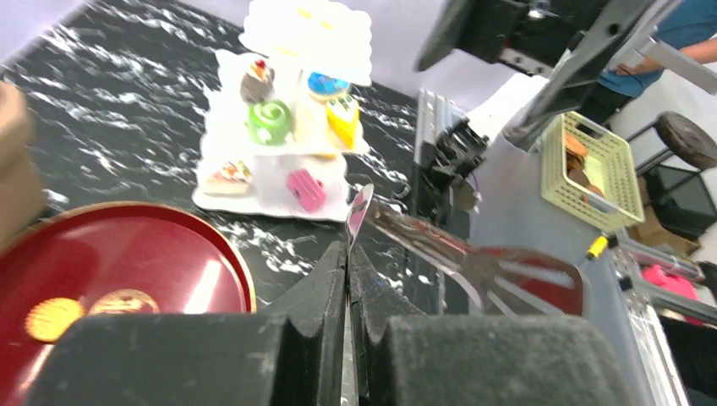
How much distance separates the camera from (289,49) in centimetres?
41.0

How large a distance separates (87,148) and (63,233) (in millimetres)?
146

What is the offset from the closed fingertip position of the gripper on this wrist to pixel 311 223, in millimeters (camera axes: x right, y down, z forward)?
(-64, 10, 452)

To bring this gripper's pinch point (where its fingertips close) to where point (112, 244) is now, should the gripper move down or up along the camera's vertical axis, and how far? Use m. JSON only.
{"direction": "down", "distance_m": 0.031}

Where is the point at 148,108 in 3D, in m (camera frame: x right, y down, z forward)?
(-0.344, -0.166, 0.613)

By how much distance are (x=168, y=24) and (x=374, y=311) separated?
0.86 meters

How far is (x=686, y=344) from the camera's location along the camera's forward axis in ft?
2.77

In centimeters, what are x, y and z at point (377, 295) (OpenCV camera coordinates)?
(0.6, 2.2, 9.0)

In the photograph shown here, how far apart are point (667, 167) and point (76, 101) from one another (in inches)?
107.45

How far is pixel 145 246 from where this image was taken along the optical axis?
489mm

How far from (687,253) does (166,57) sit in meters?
2.64

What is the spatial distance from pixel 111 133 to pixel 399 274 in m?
0.51

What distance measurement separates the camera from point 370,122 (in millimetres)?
790

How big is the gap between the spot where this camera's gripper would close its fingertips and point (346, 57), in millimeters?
342

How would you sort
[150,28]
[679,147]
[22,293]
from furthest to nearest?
[679,147], [150,28], [22,293]

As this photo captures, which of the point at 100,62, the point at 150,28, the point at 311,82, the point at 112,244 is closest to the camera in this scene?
the point at 112,244

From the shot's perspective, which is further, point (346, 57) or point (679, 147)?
point (679, 147)

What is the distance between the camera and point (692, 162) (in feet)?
5.45

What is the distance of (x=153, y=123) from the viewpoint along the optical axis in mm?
601

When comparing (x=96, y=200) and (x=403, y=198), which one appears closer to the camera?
(x=96, y=200)

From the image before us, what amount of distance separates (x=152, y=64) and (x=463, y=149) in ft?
1.92

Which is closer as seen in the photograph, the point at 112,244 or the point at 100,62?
the point at 112,244

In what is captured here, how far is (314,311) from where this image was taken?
79mm

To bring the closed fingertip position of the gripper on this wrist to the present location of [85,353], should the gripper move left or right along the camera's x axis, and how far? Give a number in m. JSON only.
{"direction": "left", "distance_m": 0.021}

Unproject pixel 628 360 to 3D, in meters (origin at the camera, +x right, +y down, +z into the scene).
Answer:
(0.522, 0.290, 0.680)

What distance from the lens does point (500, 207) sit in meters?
0.79

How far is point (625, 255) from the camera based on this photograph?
2.740ft
